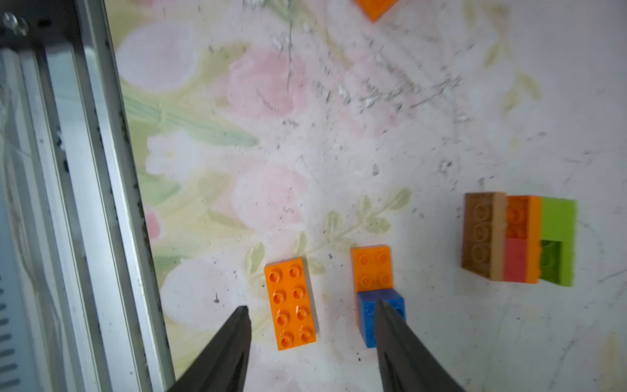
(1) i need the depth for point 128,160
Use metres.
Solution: 0.188 metres
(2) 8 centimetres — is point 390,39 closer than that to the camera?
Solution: no
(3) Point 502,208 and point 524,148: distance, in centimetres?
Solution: 8.2 centimetres
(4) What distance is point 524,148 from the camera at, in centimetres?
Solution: 20.5 centimetres
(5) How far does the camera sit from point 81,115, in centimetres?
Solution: 18.5 centimetres
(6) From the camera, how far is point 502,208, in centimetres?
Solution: 16.8 centimetres
